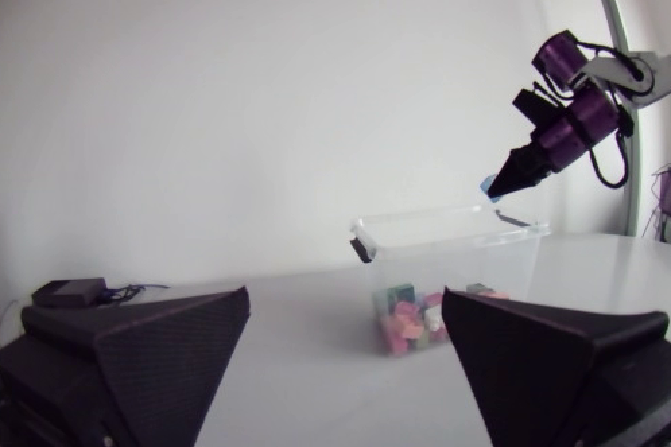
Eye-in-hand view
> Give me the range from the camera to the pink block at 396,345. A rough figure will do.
About 40 cm from the camera.
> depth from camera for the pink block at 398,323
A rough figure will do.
Roughly 39 cm from the viewpoint.
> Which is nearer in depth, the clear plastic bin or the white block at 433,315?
It's the clear plastic bin.
